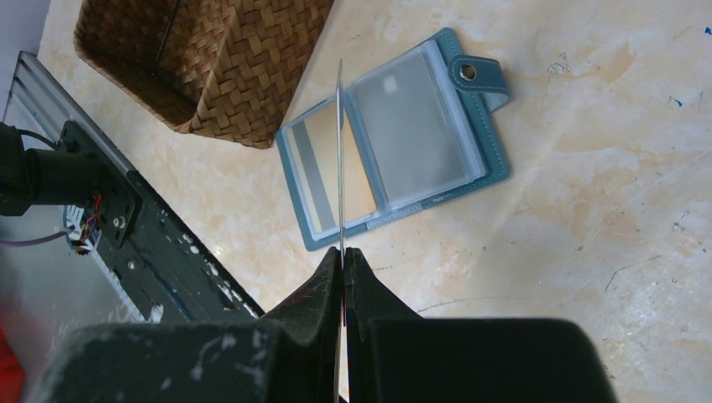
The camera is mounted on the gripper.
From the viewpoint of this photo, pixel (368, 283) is 10 centimetres away.
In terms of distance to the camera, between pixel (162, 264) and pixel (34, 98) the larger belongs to pixel (34, 98).
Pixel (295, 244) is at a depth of 29 centimetres.
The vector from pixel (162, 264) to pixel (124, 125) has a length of 18 centimetres.
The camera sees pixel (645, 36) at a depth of 18 centimetres.
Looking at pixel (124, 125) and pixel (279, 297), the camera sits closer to pixel (279, 297).
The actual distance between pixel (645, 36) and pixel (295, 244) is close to 26 centimetres.
